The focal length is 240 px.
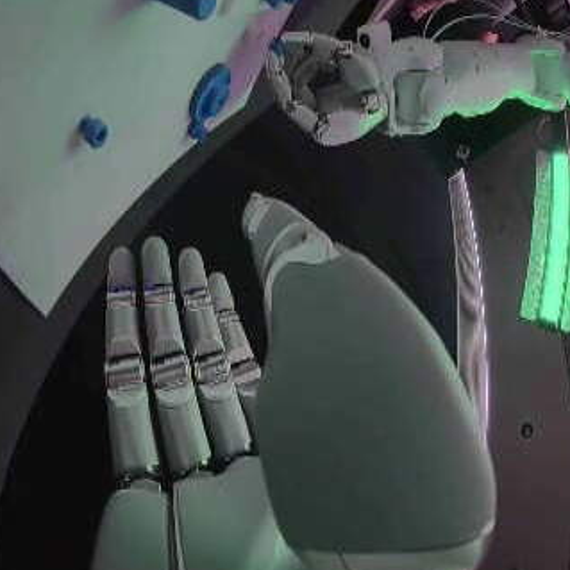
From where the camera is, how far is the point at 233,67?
0.256 metres

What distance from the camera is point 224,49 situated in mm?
208

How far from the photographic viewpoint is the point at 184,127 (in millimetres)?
251

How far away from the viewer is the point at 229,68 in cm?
25.2

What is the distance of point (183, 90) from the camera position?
0.648ft

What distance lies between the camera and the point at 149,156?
0.217 m

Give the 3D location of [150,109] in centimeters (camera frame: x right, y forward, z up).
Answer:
(-11.6, 17.2, 12.3)

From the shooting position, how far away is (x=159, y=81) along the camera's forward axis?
0.515ft

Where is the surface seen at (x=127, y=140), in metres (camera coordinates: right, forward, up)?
(-0.133, 0.167, 0.100)

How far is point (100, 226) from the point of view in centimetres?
19.8

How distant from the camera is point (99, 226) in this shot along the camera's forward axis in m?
0.195
